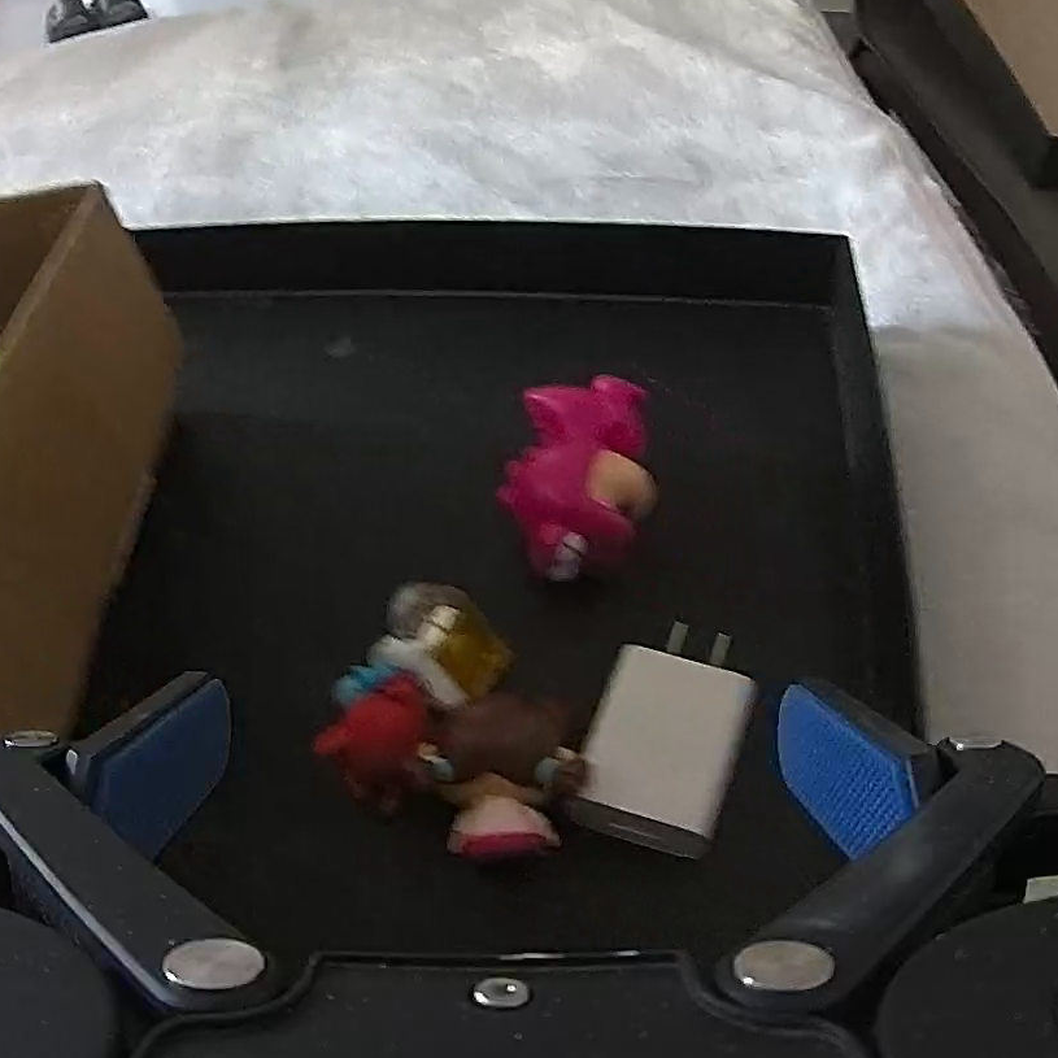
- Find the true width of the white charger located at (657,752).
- 3.7 centimeters
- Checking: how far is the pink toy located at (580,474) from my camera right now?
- 27.2 centimeters
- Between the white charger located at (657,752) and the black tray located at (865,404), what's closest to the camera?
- the white charger
